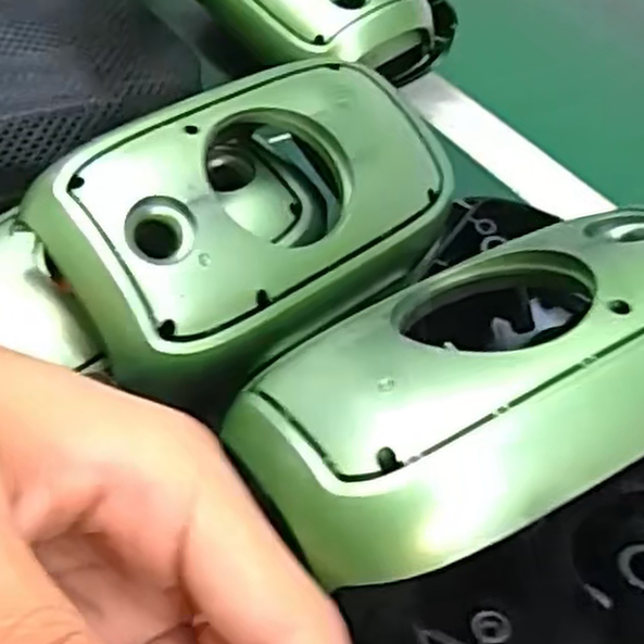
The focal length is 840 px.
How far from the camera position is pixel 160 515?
15.8cm

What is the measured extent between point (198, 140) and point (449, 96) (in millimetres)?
241

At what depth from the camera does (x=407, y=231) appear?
30.2 centimetres

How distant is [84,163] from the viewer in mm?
258

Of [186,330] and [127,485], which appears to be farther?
[186,330]

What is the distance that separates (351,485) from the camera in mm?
195

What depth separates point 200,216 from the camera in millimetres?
259

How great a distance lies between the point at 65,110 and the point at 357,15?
161mm

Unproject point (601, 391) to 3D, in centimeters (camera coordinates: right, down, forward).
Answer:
(6.4, 1.5, 20.6)

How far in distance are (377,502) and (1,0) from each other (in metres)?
0.29

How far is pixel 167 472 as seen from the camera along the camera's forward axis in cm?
16.1

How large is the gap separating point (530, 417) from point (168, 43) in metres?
0.30

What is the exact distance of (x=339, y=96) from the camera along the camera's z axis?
304 millimetres

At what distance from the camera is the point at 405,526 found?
0.632ft

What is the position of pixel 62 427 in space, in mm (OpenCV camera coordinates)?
(-50, 20, 160)

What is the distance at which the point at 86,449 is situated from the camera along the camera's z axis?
158 mm

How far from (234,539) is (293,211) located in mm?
172

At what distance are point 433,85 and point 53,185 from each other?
0.913 feet

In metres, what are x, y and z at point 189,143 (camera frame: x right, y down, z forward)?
(-0.045, -0.060, 0.272)
